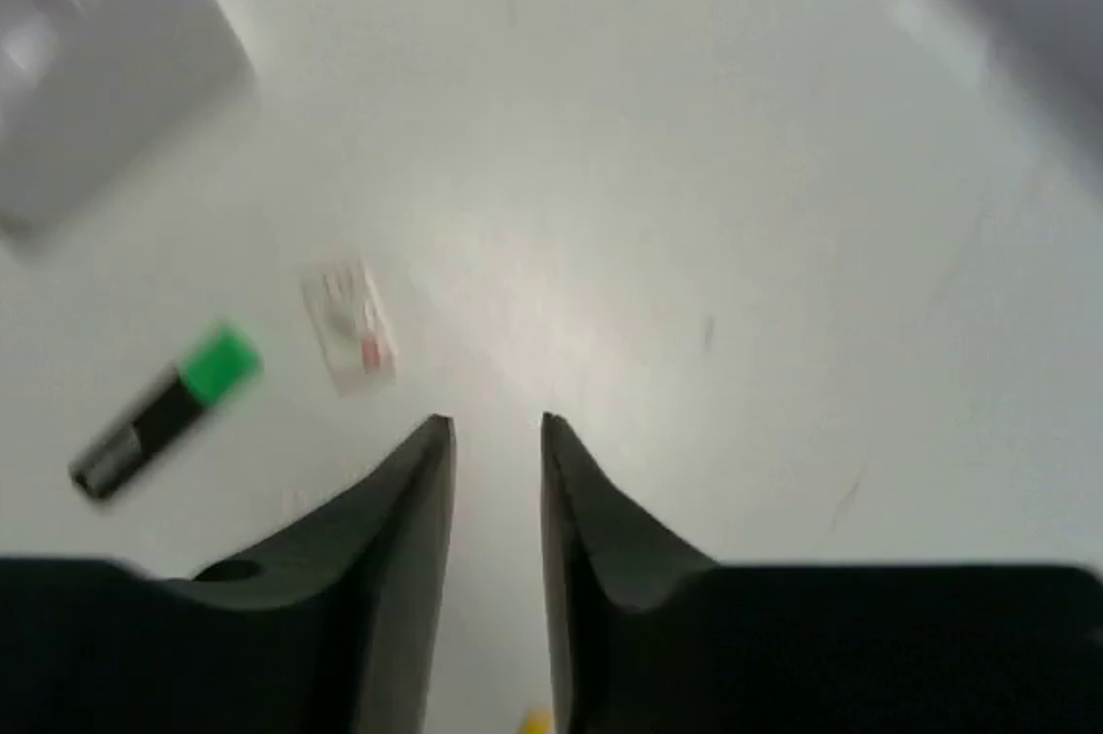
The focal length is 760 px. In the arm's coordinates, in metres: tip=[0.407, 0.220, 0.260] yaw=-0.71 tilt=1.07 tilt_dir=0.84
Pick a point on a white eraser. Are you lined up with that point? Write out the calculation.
White eraser: pixel (350, 323)
Going straight down, the gripper lands at: (495, 466)
Error right in the image: about -0.079 m
Error up in the image: about 0.075 m
Image right, in the arm's axes = (cos(yaw), sin(yaw)) = (cos(-0.71), sin(-0.71)) = (0.758, -0.652)
Image up, in the arm's axes = (-sin(yaw), cos(yaw)) = (0.652, 0.758)
Move = error right * image right + error up * image up = -0.079 * (0.758, -0.652) + 0.075 * (0.652, 0.758) = (-0.011, 0.108) m
Target = tip + move = (0.407, 0.220) + (-0.011, 0.108) = (0.396, 0.328) m
Length of the move = sqrt((-0.011)^2 + 0.108^2) = 0.109 m
Lined up (within 0.02 m)? 0.109 >= 0.02, so no
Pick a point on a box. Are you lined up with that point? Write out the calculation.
Box: pixel (64, 66)
Going straight down, the gripper lands at: (495, 466)
Error right in the image: about -0.208 m
Error up in the image: about 0.182 m
Image right, in the arm's axes = (cos(yaw), sin(yaw)) = (cos(-0.71), sin(-0.71)) = (0.758, -0.652)
Image up, in the arm's axes = (-sin(yaw), cos(yaw)) = (0.652, 0.758)
Move = error right * image right + error up * image up = -0.208 * (0.758, -0.652) + 0.182 * (0.652, 0.758) = (-0.039, 0.274) m
Target = tip + move = (0.407, 0.220) + (-0.039, 0.274) = (0.368, 0.494) m
Length of the move = sqrt((-0.039)^2 + 0.274^2) = 0.277 m
Lined up (within 0.02 m)? 0.277 >= 0.02, so no
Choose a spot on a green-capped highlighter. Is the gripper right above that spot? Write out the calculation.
Green-capped highlighter: pixel (170, 410)
Going straight down, the gripper lands at: (495, 466)
Error right in the image: about -0.170 m
Error up in the image: about 0.026 m
Image right, in the arm's axes = (cos(yaw), sin(yaw)) = (cos(-0.71), sin(-0.71)) = (0.758, -0.652)
Image up, in the arm's axes = (-sin(yaw), cos(yaw)) = (0.652, 0.758)
Move = error right * image right + error up * image up = -0.170 * (0.758, -0.652) + 0.026 * (0.652, 0.758) = (-0.112, 0.131) m
Target = tip + move = (0.407, 0.220) + (-0.112, 0.131) = (0.295, 0.351) m
Length of the move = sqrt((-0.112)^2 + 0.131^2) = 0.172 m
Lined up (within 0.02 m)? 0.172 >= 0.02, so no
